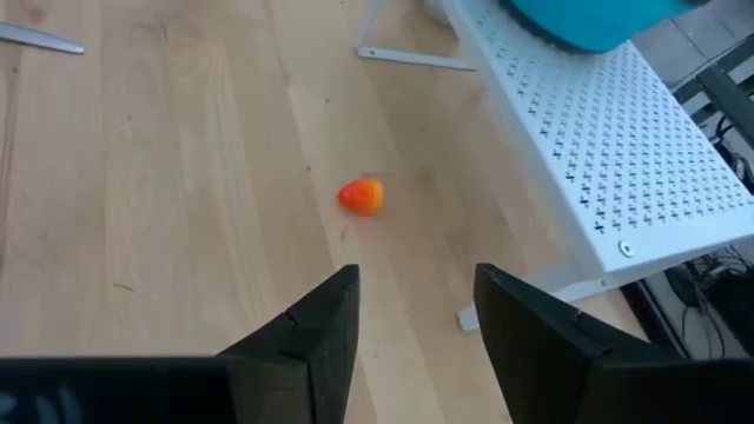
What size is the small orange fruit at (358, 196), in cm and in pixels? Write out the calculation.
Real size ≈ 3.6 cm
Edges: (337, 196), (383, 196)
Apparent size = 383 − 337 = 46 px
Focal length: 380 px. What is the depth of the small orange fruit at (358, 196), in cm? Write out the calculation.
Distance from the camera = focal length × real size / apparent size = 380 × 3.6 / 46 = 29.7 cm
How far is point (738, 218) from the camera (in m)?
0.269
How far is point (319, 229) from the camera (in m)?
0.292
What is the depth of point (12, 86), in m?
0.253
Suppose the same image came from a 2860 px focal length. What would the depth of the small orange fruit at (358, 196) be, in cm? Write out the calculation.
Distance from the camera = focal length × real size / apparent size = 2860 × 3.6 / 46 = 223.8 cm
